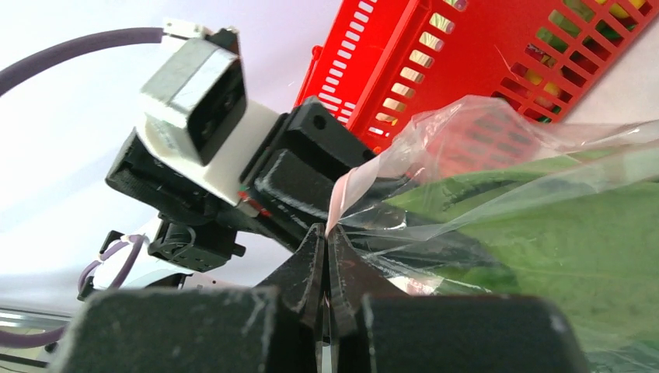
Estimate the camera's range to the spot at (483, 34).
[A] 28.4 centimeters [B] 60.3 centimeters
[A] 28.4 centimeters
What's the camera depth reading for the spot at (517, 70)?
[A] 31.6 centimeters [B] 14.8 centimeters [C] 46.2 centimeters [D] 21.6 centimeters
[A] 31.6 centimeters
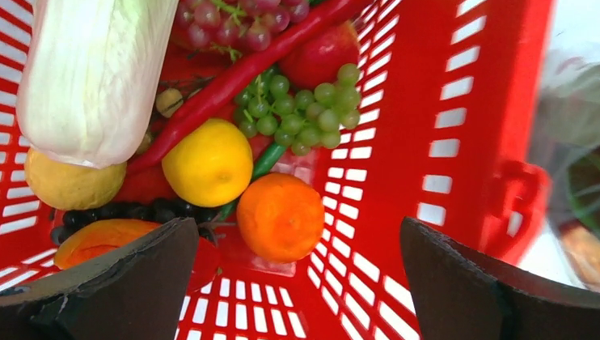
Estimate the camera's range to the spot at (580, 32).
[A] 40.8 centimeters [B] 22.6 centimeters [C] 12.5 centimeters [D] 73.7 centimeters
[A] 40.8 centimeters
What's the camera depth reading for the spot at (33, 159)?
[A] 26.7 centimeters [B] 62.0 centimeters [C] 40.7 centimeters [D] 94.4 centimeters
[A] 26.7 centimeters
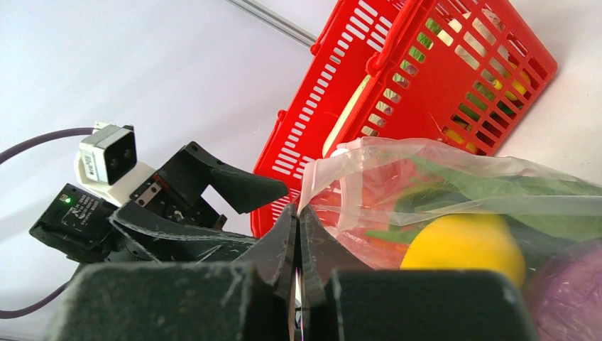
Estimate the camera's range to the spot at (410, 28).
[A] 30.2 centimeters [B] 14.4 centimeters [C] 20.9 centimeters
[A] 30.2 centimeters
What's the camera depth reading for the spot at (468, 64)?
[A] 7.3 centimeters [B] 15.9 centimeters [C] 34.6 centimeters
[C] 34.6 centimeters
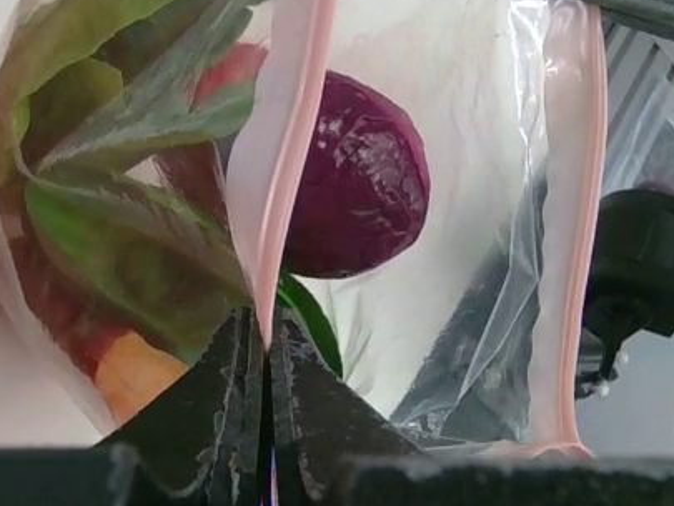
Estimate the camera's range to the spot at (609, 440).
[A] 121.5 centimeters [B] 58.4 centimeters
[B] 58.4 centimeters
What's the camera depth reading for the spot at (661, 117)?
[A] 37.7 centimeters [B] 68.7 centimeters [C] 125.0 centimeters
[B] 68.7 centimeters
